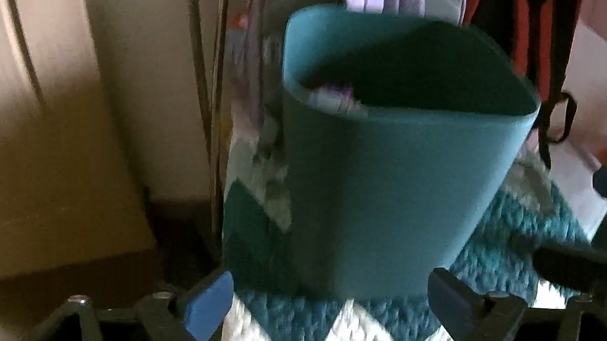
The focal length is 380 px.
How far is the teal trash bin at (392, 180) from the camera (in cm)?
31.6
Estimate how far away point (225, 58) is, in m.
0.611
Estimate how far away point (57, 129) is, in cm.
60.2
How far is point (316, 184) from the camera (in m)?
0.312
